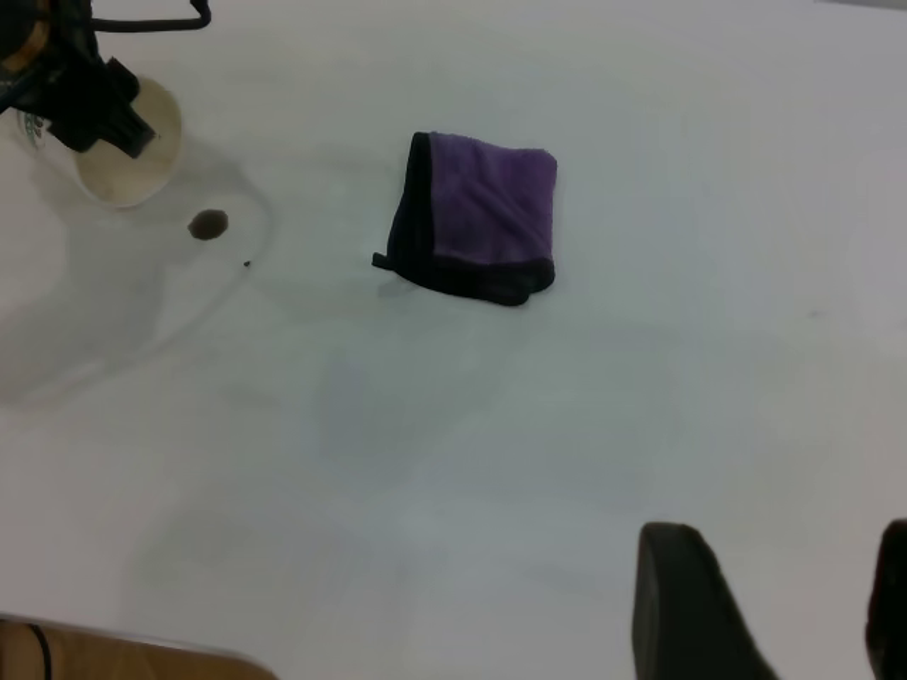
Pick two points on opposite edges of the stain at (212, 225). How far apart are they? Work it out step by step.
Physical span ≈ 2.6 cm
Opposite edges: (189, 225), (227, 225)
Span in pixels = 227 − 189 = 38 px
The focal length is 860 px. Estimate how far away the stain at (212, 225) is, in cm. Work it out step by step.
Depth = focal length × physical span / span in pixels = 860 × 2.6 / 38 = 58.8 cm
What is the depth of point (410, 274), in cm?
56.9
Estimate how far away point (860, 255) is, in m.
0.585
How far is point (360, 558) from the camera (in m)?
0.476
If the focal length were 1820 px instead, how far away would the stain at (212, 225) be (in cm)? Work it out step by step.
Depth = focal length × physical span / span in pixels = 1820 × 2.6 / 38 = 124.5 cm
